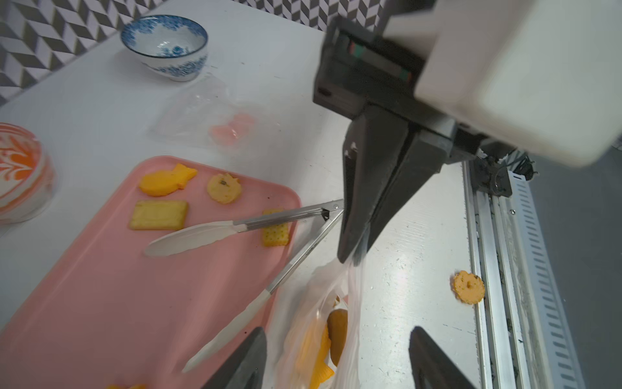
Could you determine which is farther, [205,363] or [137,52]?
[137,52]

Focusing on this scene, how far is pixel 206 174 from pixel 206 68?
24.1 cm

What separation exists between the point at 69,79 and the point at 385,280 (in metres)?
0.58

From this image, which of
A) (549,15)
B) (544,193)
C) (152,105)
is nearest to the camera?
(549,15)

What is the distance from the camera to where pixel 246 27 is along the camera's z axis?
1.664ft

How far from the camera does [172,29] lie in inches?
15.67

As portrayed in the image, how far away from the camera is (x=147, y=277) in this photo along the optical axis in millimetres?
241

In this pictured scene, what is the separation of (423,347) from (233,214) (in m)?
0.27

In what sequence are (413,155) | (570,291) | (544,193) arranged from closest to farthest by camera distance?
1. (413,155)
2. (570,291)
3. (544,193)

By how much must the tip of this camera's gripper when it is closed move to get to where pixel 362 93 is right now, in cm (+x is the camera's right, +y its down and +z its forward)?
(1.5, -9.9, 0.3)

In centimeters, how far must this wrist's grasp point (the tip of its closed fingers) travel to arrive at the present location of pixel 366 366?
18.4

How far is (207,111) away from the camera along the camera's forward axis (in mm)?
370

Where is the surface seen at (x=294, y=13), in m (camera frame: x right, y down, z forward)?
(-0.094, -0.489, 0.581)

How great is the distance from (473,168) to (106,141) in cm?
59.4

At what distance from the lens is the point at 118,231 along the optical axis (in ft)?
0.84

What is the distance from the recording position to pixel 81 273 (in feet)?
0.76

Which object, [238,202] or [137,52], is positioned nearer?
[238,202]

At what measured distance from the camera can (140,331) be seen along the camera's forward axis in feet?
0.71

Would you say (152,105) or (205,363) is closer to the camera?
(205,363)

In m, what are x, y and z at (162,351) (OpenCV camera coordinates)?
(-0.165, 0.131, 0.213)

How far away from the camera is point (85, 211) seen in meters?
0.27

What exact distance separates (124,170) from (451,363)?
0.41 metres

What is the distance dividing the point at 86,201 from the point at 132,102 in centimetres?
17.8

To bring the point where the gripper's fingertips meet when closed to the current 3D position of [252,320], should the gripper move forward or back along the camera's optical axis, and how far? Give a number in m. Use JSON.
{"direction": "forward", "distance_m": 0.145}

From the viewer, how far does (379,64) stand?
97 millimetres

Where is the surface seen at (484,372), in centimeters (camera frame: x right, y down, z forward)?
(18.0, 17.9, 25.4)

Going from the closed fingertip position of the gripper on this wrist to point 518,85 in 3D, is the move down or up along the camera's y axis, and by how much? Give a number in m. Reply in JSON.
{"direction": "up", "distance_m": 0.070}
